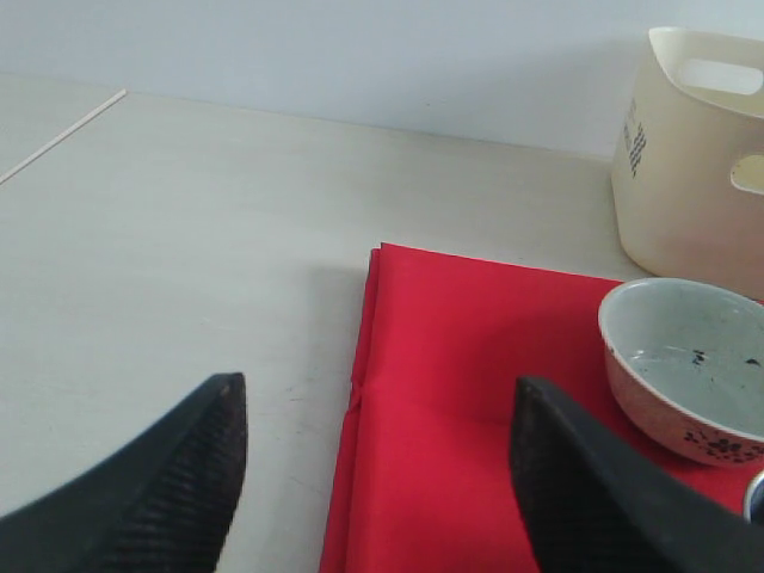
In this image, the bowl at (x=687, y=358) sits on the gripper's right.
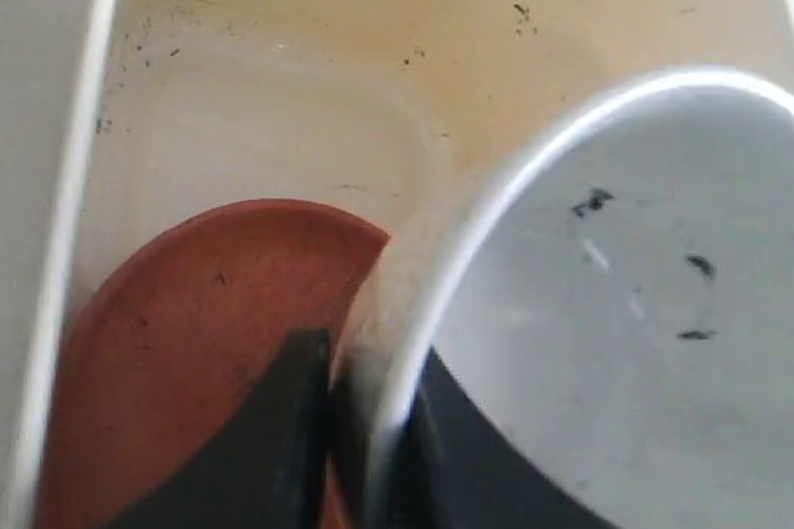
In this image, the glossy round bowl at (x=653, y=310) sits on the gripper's right.
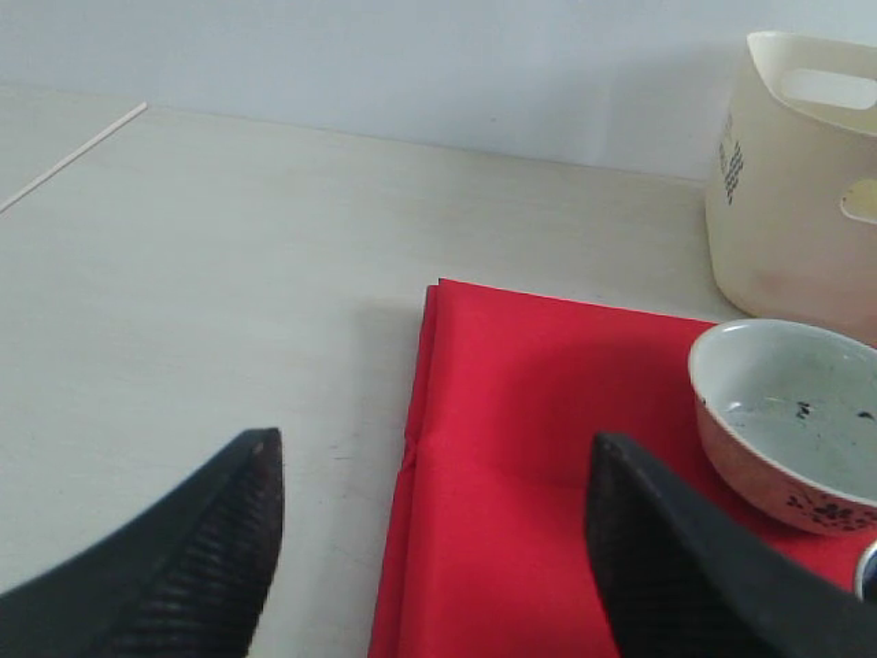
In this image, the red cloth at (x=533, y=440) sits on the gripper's right.
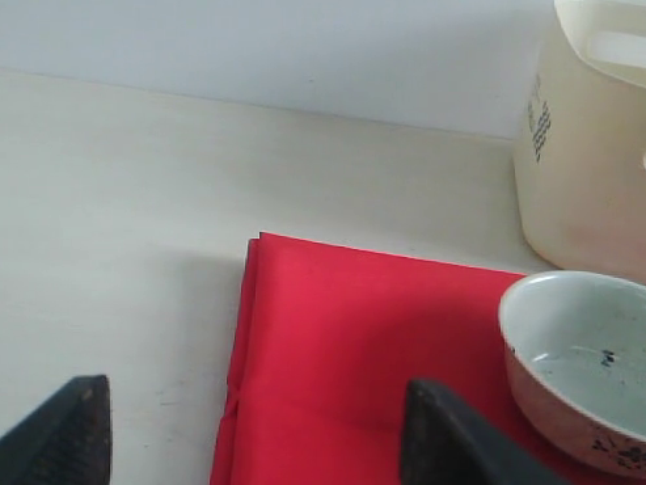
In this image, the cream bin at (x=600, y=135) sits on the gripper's right.
